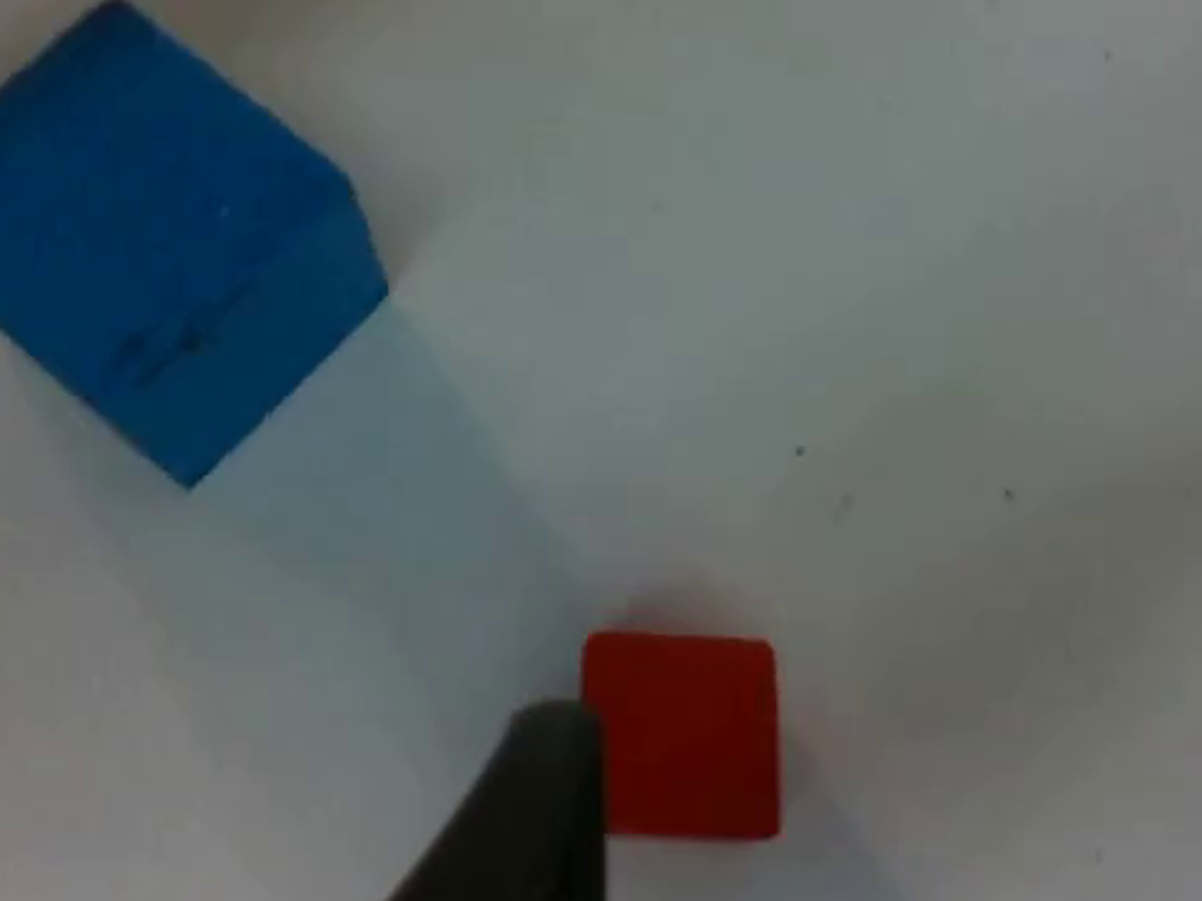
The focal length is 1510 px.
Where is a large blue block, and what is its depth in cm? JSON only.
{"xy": [133, 230], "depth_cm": 20.5}
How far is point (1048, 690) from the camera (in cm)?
24.8
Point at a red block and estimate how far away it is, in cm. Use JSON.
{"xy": [683, 737], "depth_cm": 21.0}
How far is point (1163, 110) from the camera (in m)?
0.284
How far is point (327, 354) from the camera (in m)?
0.255
